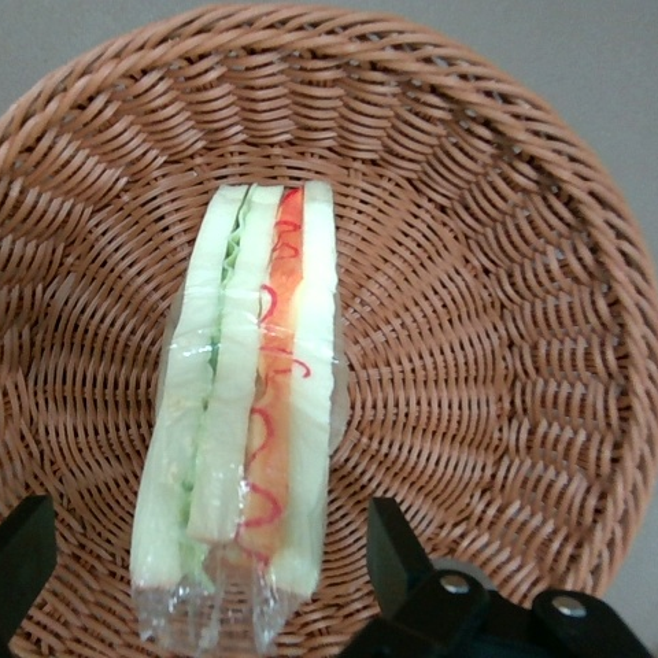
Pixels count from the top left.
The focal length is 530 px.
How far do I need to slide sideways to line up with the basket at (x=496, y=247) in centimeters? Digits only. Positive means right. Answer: 11.4
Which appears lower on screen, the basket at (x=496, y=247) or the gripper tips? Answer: the gripper tips
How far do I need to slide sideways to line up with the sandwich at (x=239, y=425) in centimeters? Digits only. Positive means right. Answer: 0.8
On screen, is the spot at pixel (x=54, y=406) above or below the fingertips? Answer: above
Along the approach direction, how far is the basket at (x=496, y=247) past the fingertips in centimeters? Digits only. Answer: 7.2
